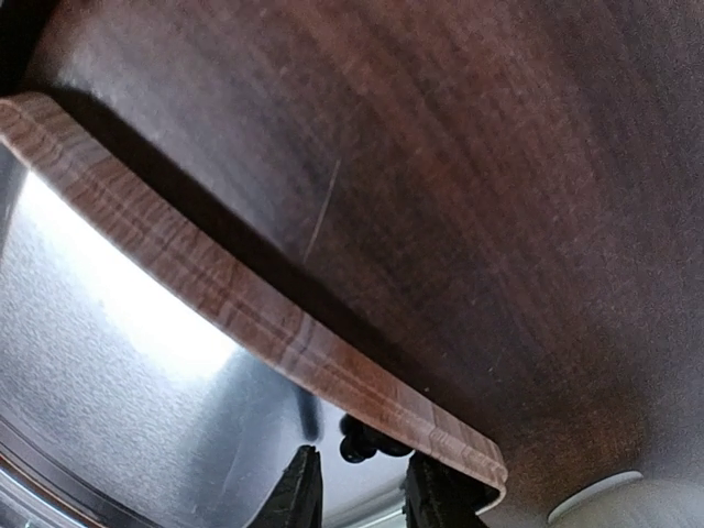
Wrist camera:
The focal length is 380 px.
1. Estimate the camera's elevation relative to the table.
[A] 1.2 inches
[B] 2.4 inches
B
